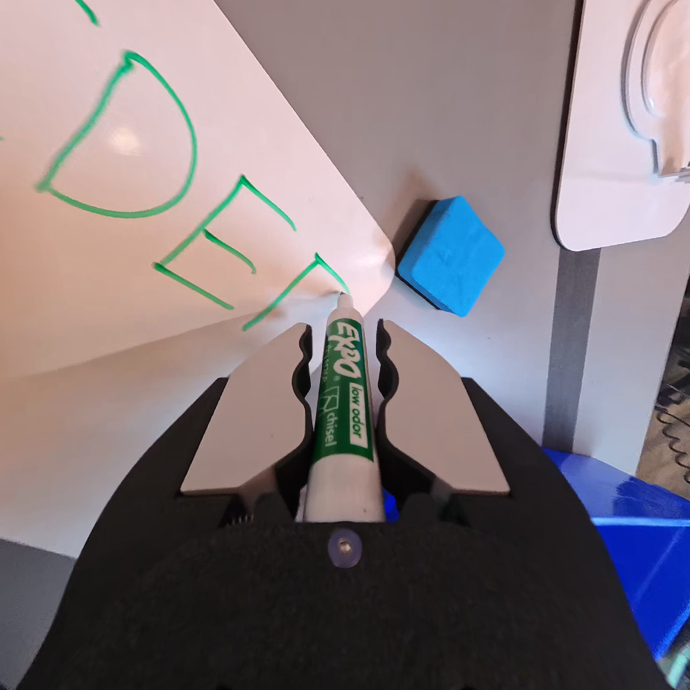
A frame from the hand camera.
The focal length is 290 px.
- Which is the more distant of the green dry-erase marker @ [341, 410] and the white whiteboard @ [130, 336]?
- Of the green dry-erase marker @ [341, 410] and the white whiteboard @ [130, 336], the one farther from the camera is the white whiteboard.
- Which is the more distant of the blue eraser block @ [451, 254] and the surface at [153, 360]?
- Of the blue eraser block @ [451, 254] and the surface at [153, 360], the one farther from the camera is the blue eraser block @ [451, 254].
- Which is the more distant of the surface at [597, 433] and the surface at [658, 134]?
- Of the surface at [597, 433] and the surface at [658, 134], the one farther from the camera is the surface at [597, 433].
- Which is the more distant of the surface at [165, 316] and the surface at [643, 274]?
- Of the surface at [165, 316] and the surface at [643, 274], the one farther from the camera is the surface at [643, 274].
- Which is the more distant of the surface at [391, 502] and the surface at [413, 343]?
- Of the surface at [391, 502] and the surface at [413, 343], the one farther from the camera is the surface at [391, 502].
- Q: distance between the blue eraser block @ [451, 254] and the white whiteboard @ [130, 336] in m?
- A straight line from the blue eraser block @ [451, 254] to the white whiteboard @ [130, 336] would be 0.163 meters long.
